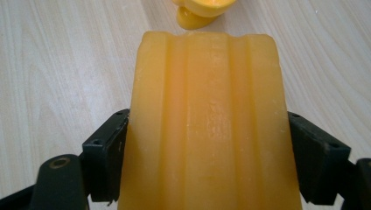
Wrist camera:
> Which is farther out, the point at (202, 40) or the point at (44, 127)?
The farther one is the point at (44, 127).
> Measure how far the bar at pixel (210, 127) and the point at (202, 40) are from each other.
approx 0.041 meters
> Give me the direct distance from the point at (252, 200) to the point at (44, 127).
About 0.180 meters apart.
